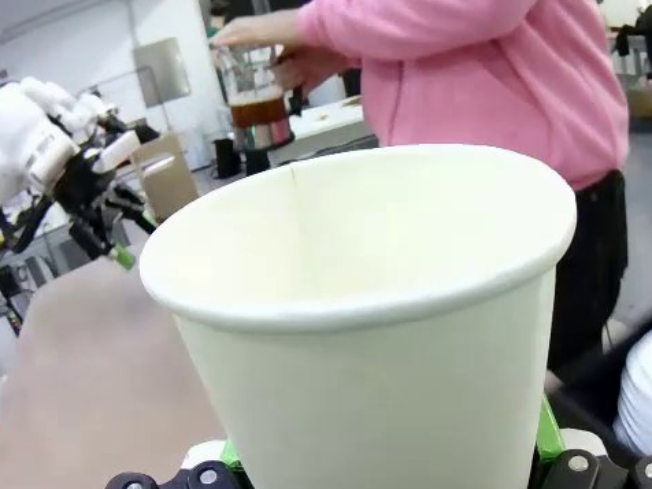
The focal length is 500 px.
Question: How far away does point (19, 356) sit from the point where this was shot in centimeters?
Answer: 71.7 centimeters.

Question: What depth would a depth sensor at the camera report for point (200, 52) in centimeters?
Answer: 616.5 centimeters.

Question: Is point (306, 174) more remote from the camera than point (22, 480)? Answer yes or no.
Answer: No.

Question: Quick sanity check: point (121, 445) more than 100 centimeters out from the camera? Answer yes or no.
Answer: No.

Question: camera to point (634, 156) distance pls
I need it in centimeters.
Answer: 323.8 centimeters.

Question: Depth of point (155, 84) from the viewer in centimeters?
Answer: 604.7 centimeters.

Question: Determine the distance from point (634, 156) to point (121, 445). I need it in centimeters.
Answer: 386.7 centimeters.

